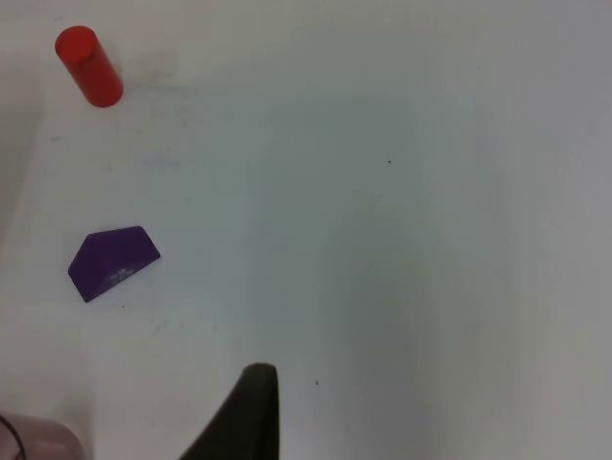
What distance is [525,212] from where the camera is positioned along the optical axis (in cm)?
42.6

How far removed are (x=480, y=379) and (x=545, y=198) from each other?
0.141 m

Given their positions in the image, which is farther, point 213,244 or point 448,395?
point 213,244

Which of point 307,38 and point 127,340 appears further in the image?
point 307,38

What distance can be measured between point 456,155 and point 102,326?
28.1 cm

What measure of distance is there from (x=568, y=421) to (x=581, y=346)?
0.050 metres

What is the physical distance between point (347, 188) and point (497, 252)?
0.376 feet

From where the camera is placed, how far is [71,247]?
0.423m

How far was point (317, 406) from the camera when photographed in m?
0.380

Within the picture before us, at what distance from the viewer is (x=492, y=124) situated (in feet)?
1.488

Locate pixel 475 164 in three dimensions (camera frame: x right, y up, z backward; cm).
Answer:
(12.5, 4.8, -44.1)

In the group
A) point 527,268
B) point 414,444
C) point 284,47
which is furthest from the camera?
point 284,47

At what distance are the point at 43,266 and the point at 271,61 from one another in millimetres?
232

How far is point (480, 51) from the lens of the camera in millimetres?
478

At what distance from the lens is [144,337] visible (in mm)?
398

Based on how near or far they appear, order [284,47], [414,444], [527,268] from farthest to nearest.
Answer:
[284,47]
[527,268]
[414,444]

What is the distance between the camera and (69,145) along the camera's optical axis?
454 millimetres

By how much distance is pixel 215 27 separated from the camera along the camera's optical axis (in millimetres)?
491

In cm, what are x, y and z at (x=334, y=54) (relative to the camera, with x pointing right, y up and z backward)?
(2.3, 14.0, -48.0)

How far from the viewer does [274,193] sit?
436 mm

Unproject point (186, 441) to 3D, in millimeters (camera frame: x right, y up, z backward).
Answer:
(-76, -134, -373)

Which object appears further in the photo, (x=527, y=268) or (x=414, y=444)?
(x=527, y=268)

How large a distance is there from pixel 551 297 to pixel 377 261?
0.119 meters
